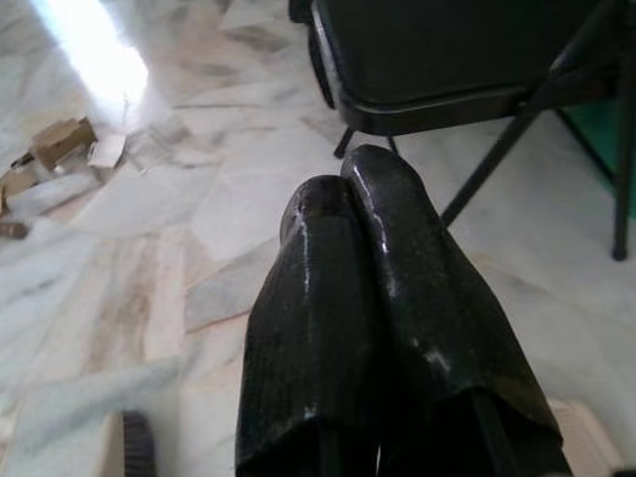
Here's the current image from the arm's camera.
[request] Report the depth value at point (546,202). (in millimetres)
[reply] 956 mm.
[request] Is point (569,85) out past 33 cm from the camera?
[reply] Yep.
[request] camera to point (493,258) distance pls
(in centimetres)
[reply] 90.9 cm.
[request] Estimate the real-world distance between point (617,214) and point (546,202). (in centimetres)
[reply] 17.3 cm.
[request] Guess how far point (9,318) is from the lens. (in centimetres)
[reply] 104.5 cm.
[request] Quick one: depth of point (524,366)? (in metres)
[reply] 0.084 m.
